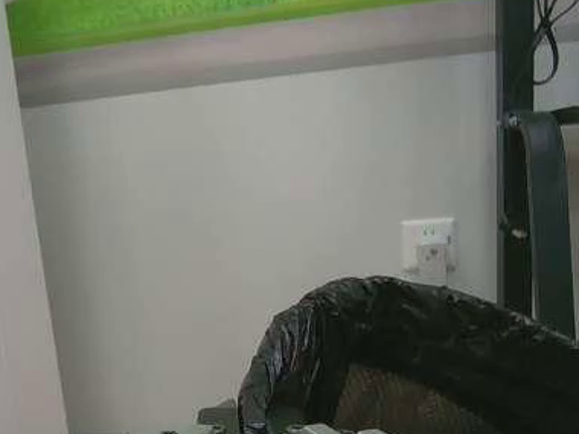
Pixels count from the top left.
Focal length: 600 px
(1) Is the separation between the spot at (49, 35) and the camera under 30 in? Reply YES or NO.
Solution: NO.
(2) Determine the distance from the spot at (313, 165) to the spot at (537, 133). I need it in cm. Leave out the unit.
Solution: 36
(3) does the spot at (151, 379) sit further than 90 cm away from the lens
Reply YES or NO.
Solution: YES.
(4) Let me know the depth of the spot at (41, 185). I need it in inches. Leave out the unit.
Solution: 41
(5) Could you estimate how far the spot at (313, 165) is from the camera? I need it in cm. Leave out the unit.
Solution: 103
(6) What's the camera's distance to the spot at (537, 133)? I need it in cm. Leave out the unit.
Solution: 79
